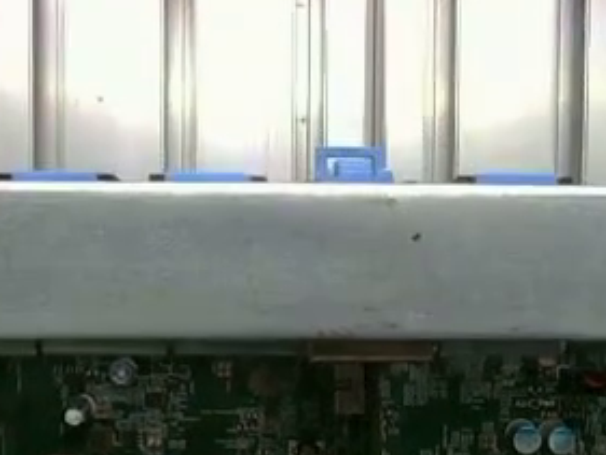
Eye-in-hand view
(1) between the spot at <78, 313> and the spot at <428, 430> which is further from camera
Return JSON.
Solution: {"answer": "spot at <428, 430>"}
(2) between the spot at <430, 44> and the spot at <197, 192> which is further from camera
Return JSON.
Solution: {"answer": "spot at <430, 44>"}
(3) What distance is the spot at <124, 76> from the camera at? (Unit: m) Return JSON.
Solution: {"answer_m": 0.266}
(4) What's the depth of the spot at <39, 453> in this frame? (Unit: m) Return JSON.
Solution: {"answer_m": 0.236}
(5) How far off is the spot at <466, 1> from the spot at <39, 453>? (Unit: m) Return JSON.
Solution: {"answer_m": 0.185}
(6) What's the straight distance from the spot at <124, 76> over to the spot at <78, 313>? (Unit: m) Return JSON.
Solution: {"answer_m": 0.186}
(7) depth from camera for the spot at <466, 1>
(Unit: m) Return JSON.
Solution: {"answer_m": 0.269}
